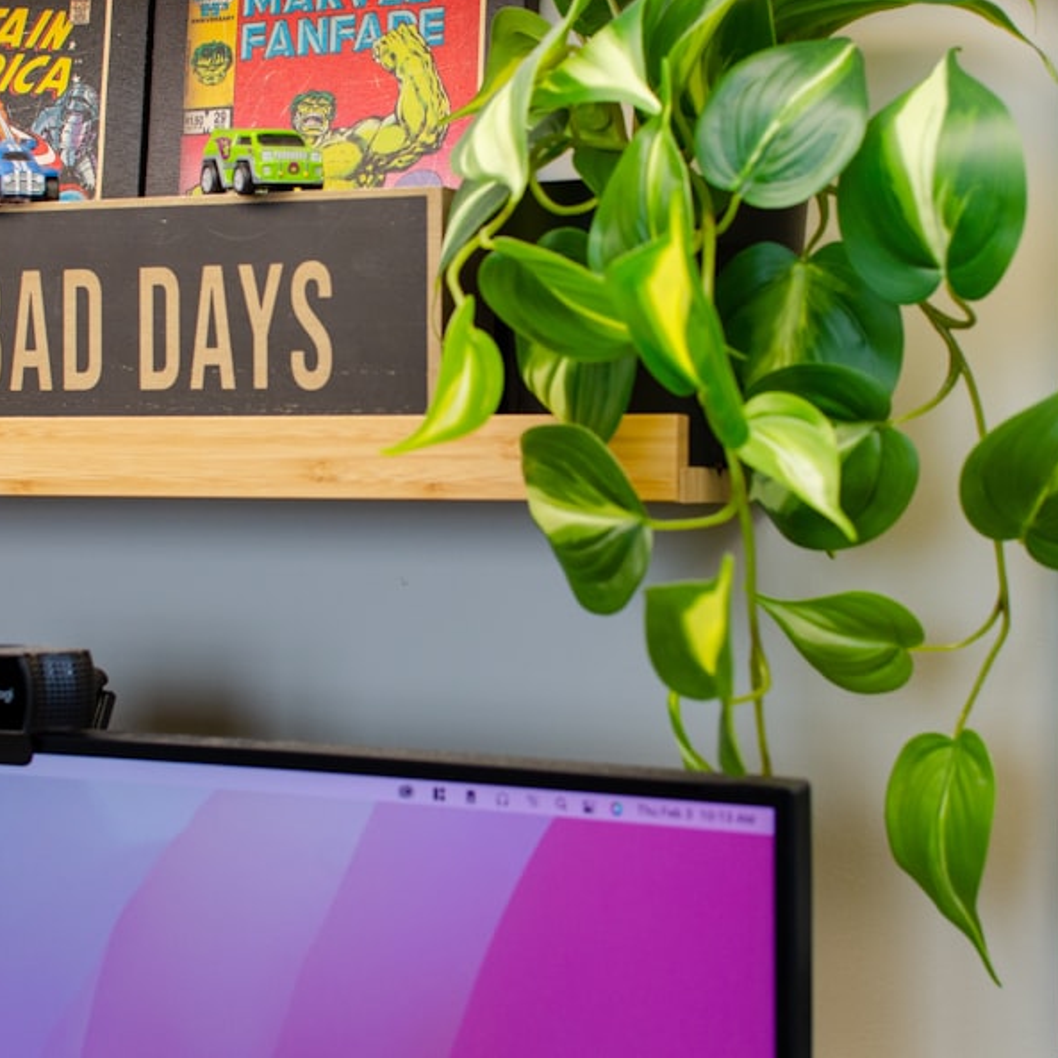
Prompt: Which is nearer in depth, the spot at [341, 814] or the spot at [270, 66]?
Response: The spot at [341, 814].

Prompt: Give me the range from the camera to the comic book cover seen at [338, 61].
Response: 88.2 centimeters.

Prompt: How far into the scene is the green toy truck seen at [259, 161], counting from the camera?
Response: 80.4 centimeters.

